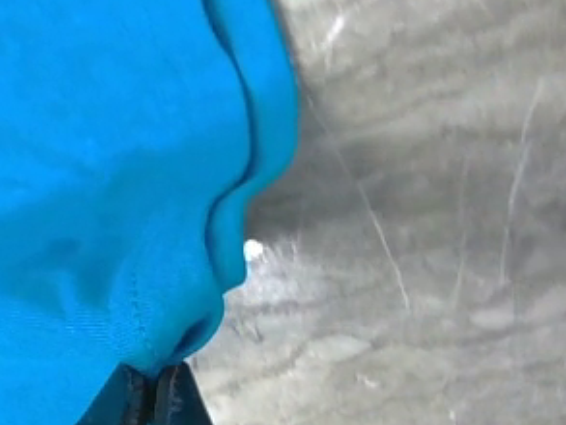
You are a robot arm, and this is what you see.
how far away is the spot at (528, 377) from the camera in this shot
Answer:
about 20.0 centimetres
how far away is the spot at (298, 103) from the camera in this shot
Answer:
about 18.7 centimetres
how far away is the spot at (265, 228) from the camera in this shot
Answer:
about 19.8 centimetres
how far away is the spot at (147, 120) from the camera in this shot
Answer:
about 19.2 centimetres
how far away is the spot at (514, 124) from the camera in this shot
Answer:
about 18.3 centimetres
how far away is the spot at (539, 321) from the camera in this shot
Answer:
about 19.5 centimetres
The spot at (539, 321) is how far from the spot at (514, 124)?
Answer:
about 5.0 centimetres
